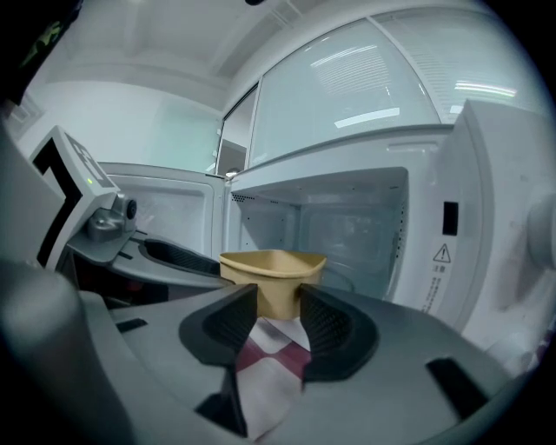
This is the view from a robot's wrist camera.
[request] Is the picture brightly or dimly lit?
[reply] Brightly lit
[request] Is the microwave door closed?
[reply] No, the microwave is open and its interior is visible.
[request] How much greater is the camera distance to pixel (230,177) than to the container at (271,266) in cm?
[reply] 3.6
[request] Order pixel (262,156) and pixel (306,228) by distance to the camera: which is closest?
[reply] pixel (306,228)
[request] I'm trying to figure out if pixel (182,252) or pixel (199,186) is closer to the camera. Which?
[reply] pixel (182,252)
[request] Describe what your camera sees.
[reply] Your black-tipped gripper is at a small tan container, with a red and white patterned surface below it. Behind it is an open white microwave, with frosted glass panels above. Another grey and white robotic device is at the left.
